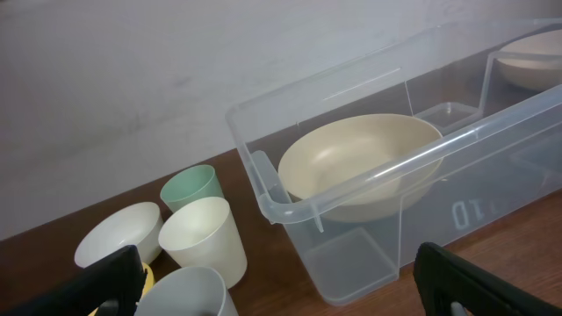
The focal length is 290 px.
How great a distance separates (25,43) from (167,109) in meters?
0.24

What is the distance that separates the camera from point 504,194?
267 millimetres

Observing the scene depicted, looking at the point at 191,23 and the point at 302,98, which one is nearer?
the point at 302,98

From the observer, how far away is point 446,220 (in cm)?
25.5

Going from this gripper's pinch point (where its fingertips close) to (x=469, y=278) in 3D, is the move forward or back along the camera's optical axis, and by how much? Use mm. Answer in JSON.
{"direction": "back", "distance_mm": 26}

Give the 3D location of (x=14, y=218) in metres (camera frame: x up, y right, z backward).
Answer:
(-0.121, -0.547, -0.577)

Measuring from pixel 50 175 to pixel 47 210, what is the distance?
8.1 centimetres

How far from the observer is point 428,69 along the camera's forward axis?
457mm

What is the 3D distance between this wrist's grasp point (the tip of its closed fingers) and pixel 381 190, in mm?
129

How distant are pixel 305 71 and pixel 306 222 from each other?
46.6 centimetres

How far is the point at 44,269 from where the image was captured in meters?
0.46

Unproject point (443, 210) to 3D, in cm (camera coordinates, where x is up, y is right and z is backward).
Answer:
(-4.5, 14.0, -24.5)

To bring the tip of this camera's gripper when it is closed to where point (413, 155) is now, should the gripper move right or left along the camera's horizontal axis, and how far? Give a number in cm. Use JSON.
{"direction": "right", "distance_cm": 8.7}

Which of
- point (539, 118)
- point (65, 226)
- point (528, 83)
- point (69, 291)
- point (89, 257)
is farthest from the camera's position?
point (65, 226)

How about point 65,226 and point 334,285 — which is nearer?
point 334,285

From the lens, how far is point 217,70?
1.839 ft

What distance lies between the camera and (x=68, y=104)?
523 millimetres

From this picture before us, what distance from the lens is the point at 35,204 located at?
0.58 metres

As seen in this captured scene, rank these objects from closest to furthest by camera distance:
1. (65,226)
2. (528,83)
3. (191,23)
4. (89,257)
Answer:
1. (528,83)
2. (89,257)
3. (191,23)
4. (65,226)

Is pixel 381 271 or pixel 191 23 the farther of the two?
pixel 191 23

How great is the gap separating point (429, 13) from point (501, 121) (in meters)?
0.53

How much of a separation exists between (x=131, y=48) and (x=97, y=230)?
31.9 cm

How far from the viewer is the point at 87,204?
1.981 feet

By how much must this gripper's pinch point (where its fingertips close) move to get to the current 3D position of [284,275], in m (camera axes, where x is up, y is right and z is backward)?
(-0.092, 0.004, -0.211)

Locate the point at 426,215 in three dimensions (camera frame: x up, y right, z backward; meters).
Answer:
(-0.048, 0.122, -0.240)

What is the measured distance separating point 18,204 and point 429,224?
2.410 ft

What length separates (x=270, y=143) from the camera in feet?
1.41
